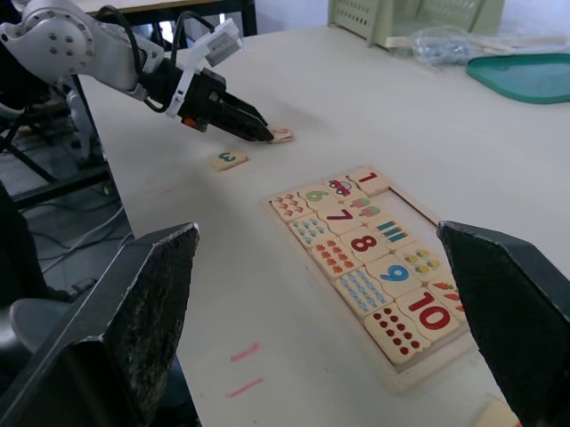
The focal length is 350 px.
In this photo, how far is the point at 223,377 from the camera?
209mm

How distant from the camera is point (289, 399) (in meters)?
0.197

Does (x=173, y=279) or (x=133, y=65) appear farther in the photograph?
(x=133, y=65)

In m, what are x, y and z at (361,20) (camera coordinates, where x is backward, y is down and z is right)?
(-0.718, -0.397, 0.161)

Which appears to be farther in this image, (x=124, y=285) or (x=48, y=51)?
(x=48, y=51)

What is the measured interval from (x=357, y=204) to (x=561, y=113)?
1.143 feet

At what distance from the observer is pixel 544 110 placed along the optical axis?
0.461 metres

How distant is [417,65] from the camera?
613 millimetres

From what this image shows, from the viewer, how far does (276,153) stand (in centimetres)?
40.4

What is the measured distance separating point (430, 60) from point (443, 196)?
370 mm

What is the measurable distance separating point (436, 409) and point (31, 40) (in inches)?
16.35

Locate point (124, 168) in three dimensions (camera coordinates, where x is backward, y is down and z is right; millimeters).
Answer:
(-395, -49, -182)

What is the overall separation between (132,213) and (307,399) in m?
0.235

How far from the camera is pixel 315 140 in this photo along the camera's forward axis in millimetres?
422

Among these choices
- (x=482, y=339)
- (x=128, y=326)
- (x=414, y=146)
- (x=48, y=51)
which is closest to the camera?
(x=128, y=326)

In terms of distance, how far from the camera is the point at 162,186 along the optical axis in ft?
1.200

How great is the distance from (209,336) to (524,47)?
727 mm

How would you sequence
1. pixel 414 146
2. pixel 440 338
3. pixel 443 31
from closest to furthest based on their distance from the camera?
pixel 440 338
pixel 414 146
pixel 443 31

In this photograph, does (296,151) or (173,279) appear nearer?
(173,279)

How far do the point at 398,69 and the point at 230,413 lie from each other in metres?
0.586

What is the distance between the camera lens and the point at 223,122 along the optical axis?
0.397 metres

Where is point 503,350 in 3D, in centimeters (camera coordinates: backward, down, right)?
(-7.3, 3.0, 4.7)

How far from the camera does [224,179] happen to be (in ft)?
1.209
